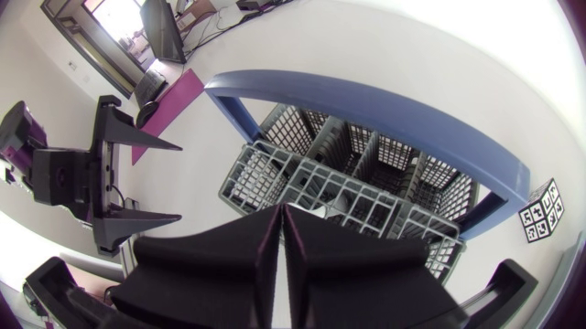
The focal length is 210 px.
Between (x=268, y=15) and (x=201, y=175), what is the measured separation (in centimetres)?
68.2

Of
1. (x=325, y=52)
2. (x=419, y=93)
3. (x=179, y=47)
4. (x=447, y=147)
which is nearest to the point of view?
(x=447, y=147)

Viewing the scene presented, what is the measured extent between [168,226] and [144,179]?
0.664ft

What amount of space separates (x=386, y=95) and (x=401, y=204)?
0.328ft

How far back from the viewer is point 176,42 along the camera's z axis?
668 mm

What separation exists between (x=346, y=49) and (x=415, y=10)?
26.5cm

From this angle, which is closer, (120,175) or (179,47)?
(120,175)

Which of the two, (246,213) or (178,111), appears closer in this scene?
(246,213)

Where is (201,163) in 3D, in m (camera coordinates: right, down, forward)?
(-0.173, 0.019, 0.411)

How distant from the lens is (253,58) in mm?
541

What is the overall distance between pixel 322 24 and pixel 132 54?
430.8 centimetres

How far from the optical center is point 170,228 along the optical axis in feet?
1.19

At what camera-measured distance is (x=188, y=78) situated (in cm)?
65.2

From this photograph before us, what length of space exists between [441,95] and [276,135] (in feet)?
0.99

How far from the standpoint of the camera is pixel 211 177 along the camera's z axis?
381 mm

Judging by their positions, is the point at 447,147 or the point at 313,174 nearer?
the point at 447,147

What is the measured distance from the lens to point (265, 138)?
0.22 meters

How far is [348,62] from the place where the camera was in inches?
15.66

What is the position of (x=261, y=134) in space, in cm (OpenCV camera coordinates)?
(-2.4, -2.0, 21.8)

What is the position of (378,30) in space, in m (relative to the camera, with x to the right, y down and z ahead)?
(0.238, -0.314, 0.421)

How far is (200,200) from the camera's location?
0.36 meters

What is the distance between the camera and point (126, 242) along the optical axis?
340 mm

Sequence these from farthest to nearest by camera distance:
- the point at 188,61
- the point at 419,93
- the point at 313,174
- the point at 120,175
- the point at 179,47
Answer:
the point at 188,61 → the point at 179,47 → the point at 120,175 → the point at 419,93 → the point at 313,174
